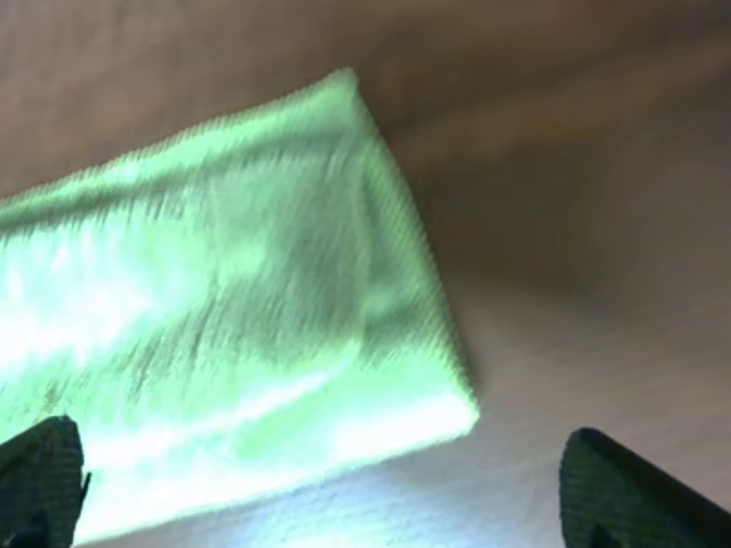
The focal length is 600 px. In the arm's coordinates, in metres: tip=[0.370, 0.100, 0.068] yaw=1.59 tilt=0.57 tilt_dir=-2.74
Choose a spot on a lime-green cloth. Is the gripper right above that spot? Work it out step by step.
Lime-green cloth: pixel (187, 299)
Spot straight below the gripper: (377, 408)
Offset right in the image ≈ -0.055 m
Offset up in the image ≈ 0.029 m
Image right, in the arm's axes = (cos(yaw), sin(yaw)) = (cos(1.59), sin(1.59)) = (-0.019, 1.000)
Image up, in the arm's axes = (-sin(yaw), cos(yaw)) = (-1.000, -0.019)
Move = offset right × image right + offset up × image up = -0.055 × (-0.019, 1.000) + 0.029 × (-1.000, -0.019) = (-0.028, -0.056) m
Goal = tip + move = (0.370, 0.100) + (-0.028, -0.056) = (0.342, 0.044) m
Length of the move = √((-0.028)² + (-0.056)²) = 0.063 m
Lined up (within 0.02 m)? 0.063 ≥ 0.02, so no
